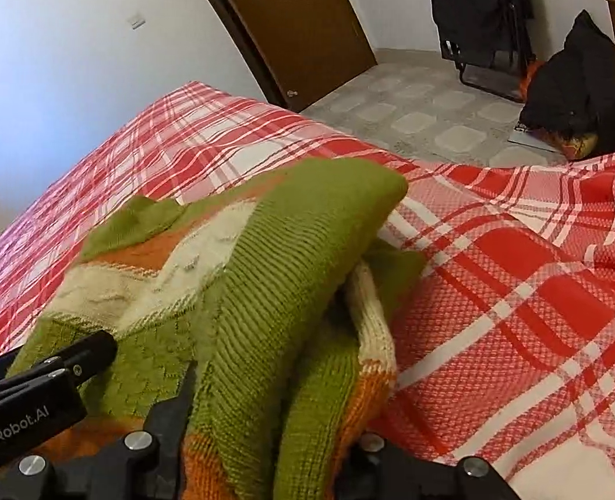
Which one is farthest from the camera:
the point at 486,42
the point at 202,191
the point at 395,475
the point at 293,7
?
the point at 293,7

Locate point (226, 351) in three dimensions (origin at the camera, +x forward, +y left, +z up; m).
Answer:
(0.082, 0.019, -0.024)

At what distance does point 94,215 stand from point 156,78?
70.01 inches

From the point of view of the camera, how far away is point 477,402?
9.8cm

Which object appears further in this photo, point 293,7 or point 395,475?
point 293,7

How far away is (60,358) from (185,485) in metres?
0.089

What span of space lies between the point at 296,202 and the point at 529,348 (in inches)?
3.70

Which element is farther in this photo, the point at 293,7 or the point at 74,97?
the point at 293,7

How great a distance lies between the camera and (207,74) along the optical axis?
1929 millimetres

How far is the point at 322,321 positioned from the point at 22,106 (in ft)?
7.513

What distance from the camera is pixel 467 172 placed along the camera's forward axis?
1.029 ft

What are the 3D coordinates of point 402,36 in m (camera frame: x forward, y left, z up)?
(2.005, -0.670, 1.399)

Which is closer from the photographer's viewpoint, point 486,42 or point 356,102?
point 486,42

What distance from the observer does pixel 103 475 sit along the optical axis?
54mm

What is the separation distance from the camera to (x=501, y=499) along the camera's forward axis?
0.180 ft

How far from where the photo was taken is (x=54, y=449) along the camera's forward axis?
10.3 cm

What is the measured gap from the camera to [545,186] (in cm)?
23.7

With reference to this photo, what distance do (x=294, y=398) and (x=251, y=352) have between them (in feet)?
0.048

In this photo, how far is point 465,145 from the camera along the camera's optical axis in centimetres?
123.2

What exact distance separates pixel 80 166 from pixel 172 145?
72.3 centimetres

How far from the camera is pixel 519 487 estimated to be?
7.1 centimetres

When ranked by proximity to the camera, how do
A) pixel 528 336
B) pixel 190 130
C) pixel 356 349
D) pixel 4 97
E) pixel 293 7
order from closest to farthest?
pixel 356 349 → pixel 528 336 → pixel 190 130 → pixel 4 97 → pixel 293 7

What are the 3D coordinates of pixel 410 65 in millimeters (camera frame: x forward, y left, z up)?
(2083, -719, 1213)
